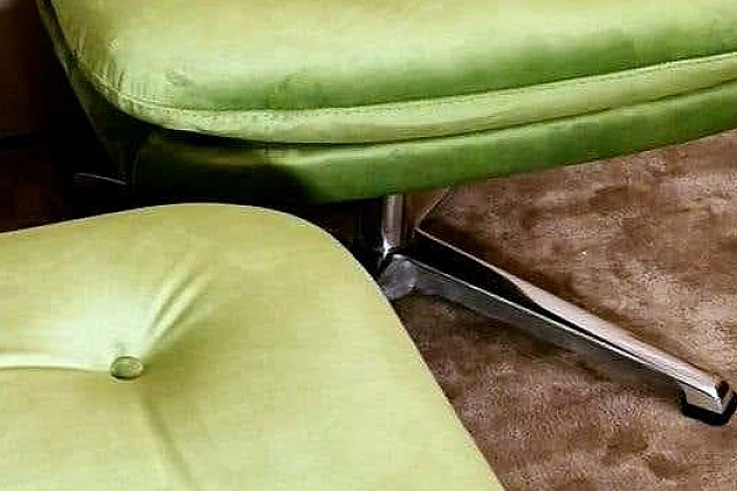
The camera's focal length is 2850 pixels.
The length of the chrome swivel leg @ (522, 304) is what?
[a] 0.26 meters
[b] 0.14 meters
a
Along the viewing direction, how far away is the chrome swivel leg @ (522, 304)?
[a] 1.83 meters
[b] 2.72 meters
[c] 4.04 meters
[d] 6.01 meters
a
